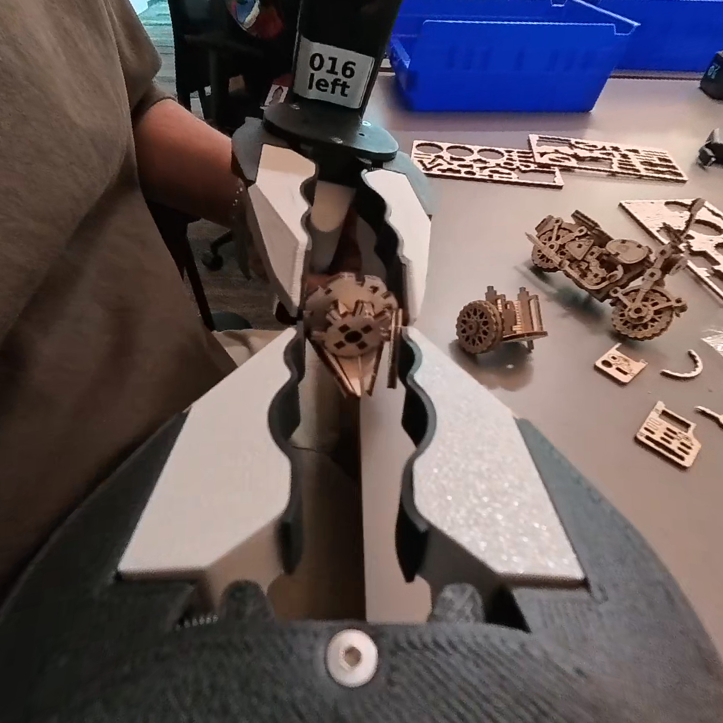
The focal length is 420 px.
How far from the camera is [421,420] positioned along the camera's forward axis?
0.10 meters

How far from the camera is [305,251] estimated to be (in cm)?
15.0

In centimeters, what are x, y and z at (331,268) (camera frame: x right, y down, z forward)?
(-1.7, -5.4, 24.6)

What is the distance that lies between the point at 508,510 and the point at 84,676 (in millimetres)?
64

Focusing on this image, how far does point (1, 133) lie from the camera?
0.491ft

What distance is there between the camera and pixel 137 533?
0.220 ft

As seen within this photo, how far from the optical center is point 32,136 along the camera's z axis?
0.16m

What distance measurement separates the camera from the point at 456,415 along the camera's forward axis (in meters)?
0.09

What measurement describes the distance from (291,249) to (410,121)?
529mm

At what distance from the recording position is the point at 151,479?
76mm

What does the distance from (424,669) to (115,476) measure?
2.42 inches

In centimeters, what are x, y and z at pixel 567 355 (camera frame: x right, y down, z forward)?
(13.9, -0.4, 28.8)

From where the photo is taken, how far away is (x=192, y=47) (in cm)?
118.6

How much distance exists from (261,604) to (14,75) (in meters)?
0.20

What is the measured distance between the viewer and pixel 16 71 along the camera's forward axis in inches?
6.05

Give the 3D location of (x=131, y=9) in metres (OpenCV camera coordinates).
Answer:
(-0.151, -0.231, 0.277)
